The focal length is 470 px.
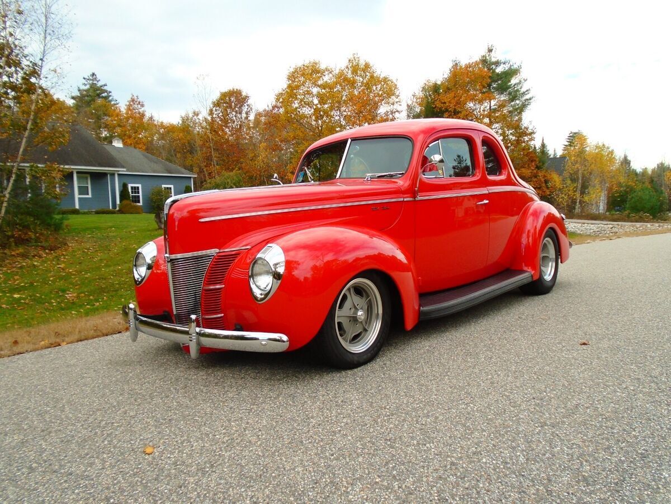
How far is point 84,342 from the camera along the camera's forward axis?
4.63 m

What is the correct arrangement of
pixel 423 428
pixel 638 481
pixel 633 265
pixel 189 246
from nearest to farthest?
pixel 638 481 < pixel 423 428 < pixel 189 246 < pixel 633 265

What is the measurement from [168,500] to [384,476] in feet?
3.13

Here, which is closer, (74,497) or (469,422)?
(74,497)

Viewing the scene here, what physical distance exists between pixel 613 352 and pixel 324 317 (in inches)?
89.7

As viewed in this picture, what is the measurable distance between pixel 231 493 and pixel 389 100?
22196 mm

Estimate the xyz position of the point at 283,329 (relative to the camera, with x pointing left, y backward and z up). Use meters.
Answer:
(0.33, -3.01, -0.50)

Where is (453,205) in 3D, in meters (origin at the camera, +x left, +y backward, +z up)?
(-1.13, -4.46, 0.44)

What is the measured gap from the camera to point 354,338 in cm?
360

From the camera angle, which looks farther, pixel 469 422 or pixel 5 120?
pixel 5 120

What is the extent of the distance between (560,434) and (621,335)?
6.79 feet

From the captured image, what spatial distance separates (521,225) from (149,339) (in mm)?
4214

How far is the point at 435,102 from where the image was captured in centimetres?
2484

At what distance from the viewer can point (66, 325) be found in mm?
5434

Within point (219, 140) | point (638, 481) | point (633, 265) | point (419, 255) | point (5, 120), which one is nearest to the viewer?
point (638, 481)

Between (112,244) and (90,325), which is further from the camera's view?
(112,244)

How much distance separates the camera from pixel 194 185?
3822 cm

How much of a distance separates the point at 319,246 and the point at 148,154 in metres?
34.4

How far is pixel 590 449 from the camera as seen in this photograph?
7.44 feet

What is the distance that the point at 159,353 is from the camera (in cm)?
405

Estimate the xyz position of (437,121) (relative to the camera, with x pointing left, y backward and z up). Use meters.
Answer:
(-1.02, -4.68, 1.31)

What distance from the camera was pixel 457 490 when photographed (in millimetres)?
2002

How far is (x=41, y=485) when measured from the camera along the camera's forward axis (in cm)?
216
